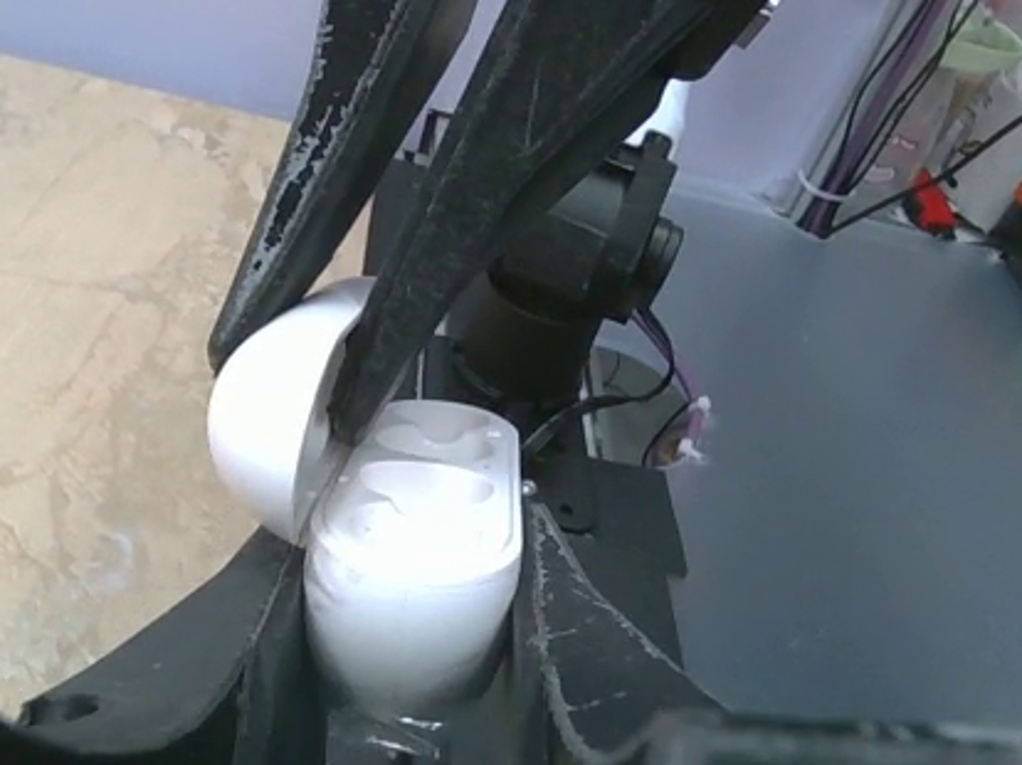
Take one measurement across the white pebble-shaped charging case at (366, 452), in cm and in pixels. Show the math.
Real span ≈ 4.7 cm
Opposite edges: (291, 309), (483, 674)
Span in pixels = sqrt((483 - 291)^2 + (674 - 309)^2) = 412 px
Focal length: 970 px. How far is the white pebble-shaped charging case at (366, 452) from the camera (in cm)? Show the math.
Depth = focal length * real span / span in pixels = 970 * 4.7 / 412 = 11.1 cm
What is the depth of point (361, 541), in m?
0.104
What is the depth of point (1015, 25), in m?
0.788
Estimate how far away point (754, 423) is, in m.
0.534
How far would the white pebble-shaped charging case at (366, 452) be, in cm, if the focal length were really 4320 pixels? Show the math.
Depth = focal length * real span / span in pixels = 4320 * 4.7 / 412 = 49.3 cm
